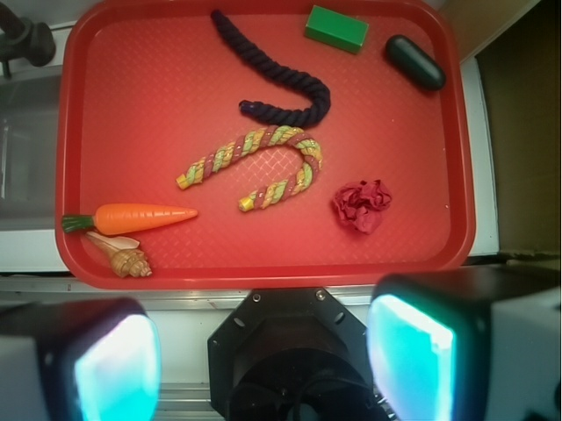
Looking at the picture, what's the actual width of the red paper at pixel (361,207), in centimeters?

5.0 cm

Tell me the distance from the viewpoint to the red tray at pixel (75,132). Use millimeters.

299 mm

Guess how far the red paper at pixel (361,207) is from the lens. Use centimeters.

29.7 cm

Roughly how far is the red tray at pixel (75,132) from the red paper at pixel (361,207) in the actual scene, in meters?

0.314 m

